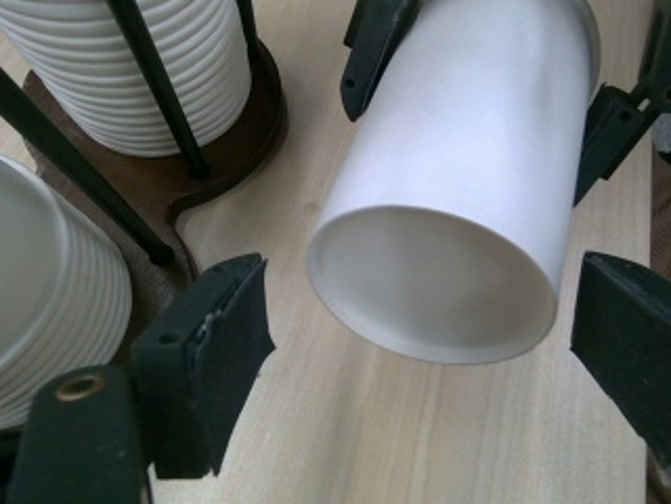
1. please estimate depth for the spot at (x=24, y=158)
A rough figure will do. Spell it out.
Twenty centimetres.
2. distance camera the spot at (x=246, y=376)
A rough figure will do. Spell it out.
Nine centimetres.
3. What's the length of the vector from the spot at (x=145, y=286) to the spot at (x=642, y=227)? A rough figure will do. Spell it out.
Twenty-one centimetres.
